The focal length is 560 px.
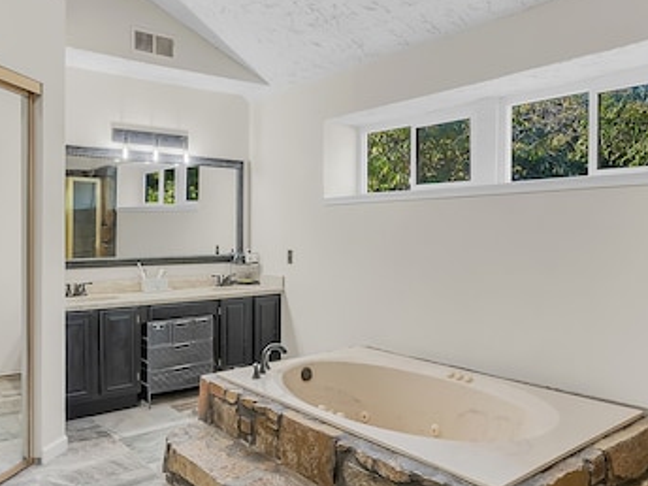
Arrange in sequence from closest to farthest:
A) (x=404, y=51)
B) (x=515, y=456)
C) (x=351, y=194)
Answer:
(x=515, y=456), (x=404, y=51), (x=351, y=194)

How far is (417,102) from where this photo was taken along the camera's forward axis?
367cm

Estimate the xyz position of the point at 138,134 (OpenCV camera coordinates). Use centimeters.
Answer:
(-144, -84, 447)

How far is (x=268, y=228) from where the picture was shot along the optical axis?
16.0ft

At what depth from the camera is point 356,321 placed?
4056mm

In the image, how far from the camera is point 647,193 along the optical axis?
2.53 m

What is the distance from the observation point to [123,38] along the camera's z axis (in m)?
3.97

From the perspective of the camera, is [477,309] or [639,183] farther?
[477,309]

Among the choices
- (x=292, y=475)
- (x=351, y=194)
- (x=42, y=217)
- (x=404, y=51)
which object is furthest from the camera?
(x=351, y=194)

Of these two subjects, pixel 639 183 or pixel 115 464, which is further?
pixel 115 464

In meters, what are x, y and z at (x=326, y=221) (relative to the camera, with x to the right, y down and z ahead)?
(0.03, -0.16, 4.31)

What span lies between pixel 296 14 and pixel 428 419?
264cm

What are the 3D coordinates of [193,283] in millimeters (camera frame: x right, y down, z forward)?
(-1084, 344, 4721)

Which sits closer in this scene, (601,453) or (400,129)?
(601,453)

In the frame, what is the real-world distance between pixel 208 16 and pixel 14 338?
2.47 m

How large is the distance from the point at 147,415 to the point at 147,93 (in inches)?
96.6

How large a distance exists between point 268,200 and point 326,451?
2.91 m

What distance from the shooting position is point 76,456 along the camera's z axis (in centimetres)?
316

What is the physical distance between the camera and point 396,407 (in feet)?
10.7

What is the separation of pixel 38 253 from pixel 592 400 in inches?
114

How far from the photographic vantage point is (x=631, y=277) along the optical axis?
2.58 m

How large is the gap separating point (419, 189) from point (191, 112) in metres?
2.08

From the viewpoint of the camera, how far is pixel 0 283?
9.38ft
